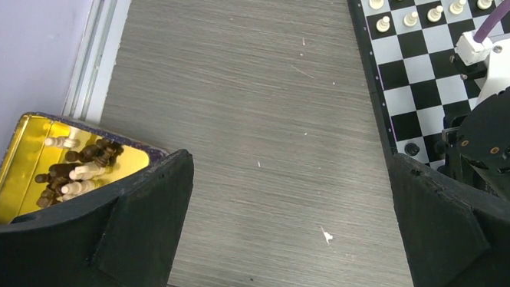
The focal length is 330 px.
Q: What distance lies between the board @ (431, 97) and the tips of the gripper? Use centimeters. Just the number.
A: 30
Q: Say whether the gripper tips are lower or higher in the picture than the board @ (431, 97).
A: lower
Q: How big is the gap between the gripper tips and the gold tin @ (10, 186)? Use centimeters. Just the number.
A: 43
